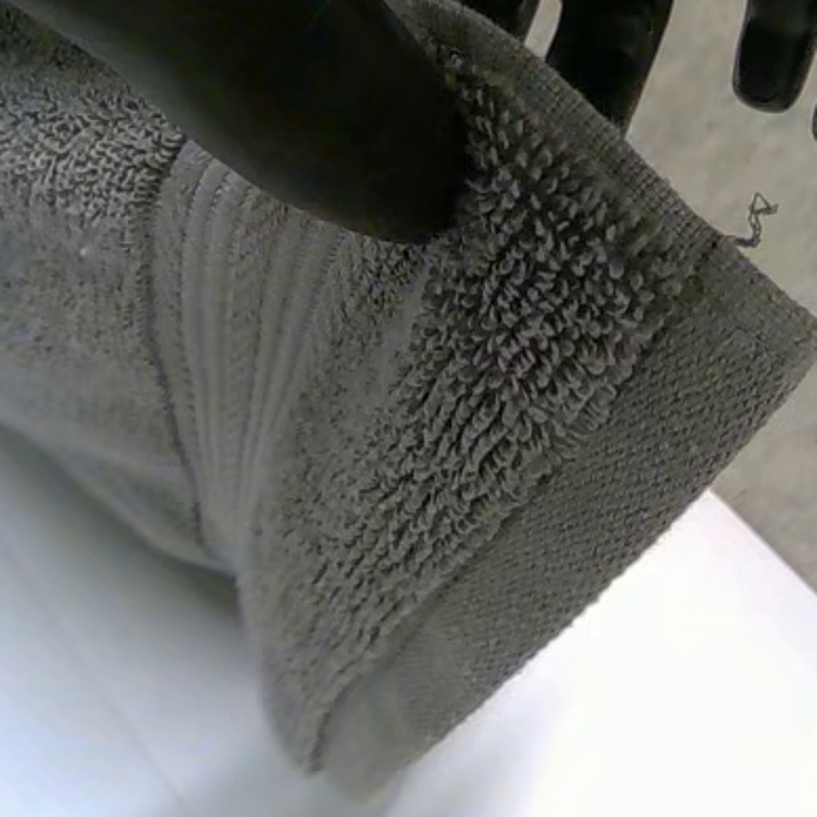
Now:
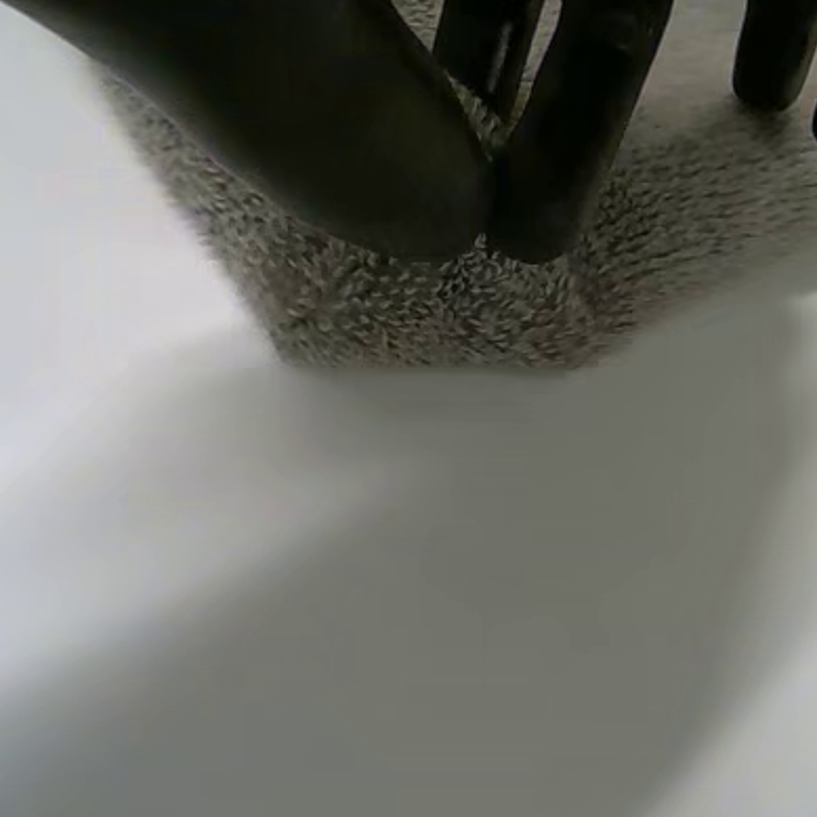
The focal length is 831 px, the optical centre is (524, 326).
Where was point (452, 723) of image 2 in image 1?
out of view
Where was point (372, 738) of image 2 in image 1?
out of view
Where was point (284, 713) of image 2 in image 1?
out of view
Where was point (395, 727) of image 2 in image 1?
out of view
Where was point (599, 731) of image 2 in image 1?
out of view
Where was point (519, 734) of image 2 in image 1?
out of view
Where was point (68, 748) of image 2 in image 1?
out of view
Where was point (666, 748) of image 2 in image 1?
out of view
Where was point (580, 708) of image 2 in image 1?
out of view
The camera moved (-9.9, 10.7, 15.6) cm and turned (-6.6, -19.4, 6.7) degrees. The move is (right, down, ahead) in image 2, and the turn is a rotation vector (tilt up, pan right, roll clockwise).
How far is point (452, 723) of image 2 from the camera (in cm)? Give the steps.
In image 1: out of view, so can't triangulate
Depth by eye ~ 11.8 cm
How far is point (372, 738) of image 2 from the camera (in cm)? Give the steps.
In image 1: out of view, so can't triangulate
Depth by eye ~ 11.4 cm
